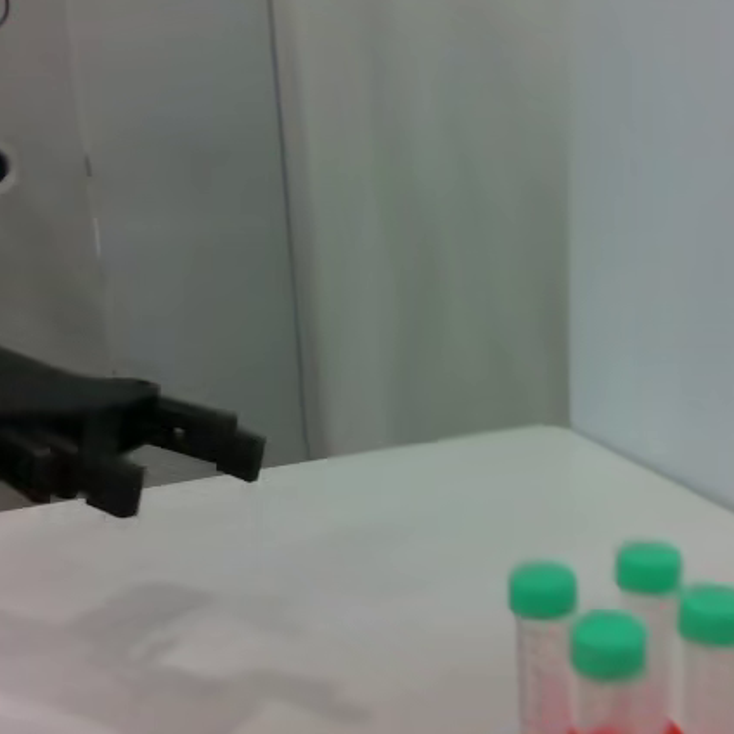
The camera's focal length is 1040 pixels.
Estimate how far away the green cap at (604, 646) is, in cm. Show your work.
True size ≈ 2.1 cm
Endpoints: (570, 646), (644, 646)
Size in the image = 644 - 570 = 74 px
Distance from the camera = focal length × true size / size in the image = 1040 × 2.1 / 74 = 29.5 cm
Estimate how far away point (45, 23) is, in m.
1.897
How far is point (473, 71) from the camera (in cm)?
119.8
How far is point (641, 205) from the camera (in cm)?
82.0
